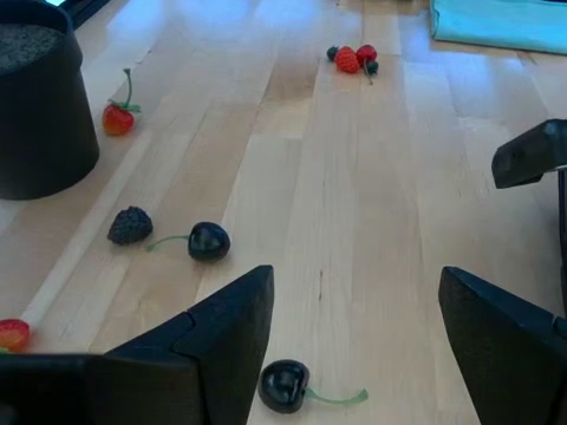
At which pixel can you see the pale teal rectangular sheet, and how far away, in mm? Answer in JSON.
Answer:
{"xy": [499, 27], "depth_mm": 446}

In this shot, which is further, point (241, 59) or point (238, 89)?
point (241, 59)

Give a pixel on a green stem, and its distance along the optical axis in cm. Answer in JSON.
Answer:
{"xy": [341, 399], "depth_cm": 19.1}

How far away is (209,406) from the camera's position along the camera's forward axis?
0.214ft

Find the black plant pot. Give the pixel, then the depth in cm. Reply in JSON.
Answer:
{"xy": [14, 112], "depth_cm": 23.6}

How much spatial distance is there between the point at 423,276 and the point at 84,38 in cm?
44.6

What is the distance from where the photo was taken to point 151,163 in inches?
12.29

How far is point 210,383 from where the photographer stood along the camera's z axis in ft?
0.214

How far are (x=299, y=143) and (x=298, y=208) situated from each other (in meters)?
0.073

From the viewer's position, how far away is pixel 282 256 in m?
0.250

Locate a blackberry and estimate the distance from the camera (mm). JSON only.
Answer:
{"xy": [128, 224], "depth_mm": 252}

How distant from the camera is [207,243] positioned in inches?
9.36

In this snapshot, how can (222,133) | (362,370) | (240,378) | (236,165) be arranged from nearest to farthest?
1. (240,378)
2. (362,370)
3. (236,165)
4. (222,133)

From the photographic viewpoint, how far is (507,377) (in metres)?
0.068

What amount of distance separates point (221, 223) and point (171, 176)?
0.064 metres

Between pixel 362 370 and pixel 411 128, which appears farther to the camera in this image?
pixel 411 128

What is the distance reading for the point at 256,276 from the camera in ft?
0.321

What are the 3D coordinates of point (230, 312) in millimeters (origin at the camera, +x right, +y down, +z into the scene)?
(-10, 20, 77)

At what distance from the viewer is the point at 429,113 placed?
35.2cm

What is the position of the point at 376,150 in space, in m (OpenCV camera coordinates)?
(0.079, -0.052, 0.318)

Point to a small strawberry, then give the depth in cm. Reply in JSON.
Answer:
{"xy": [118, 116], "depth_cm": 33.1}

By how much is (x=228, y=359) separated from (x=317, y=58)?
15.87 inches
